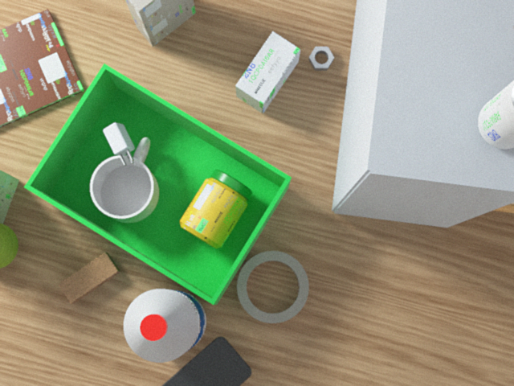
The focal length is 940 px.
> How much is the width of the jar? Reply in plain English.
The physical width of the jar comes out to 0.07 metres.
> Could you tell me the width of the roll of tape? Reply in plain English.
The real-world width of the roll of tape is close to 0.10 metres.
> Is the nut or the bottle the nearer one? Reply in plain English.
Comparing the nut and the bottle, the smaller distance from the camera belongs to the bottle.
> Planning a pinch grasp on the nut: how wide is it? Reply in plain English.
Width-wise, the nut comes in at 0.04 metres.
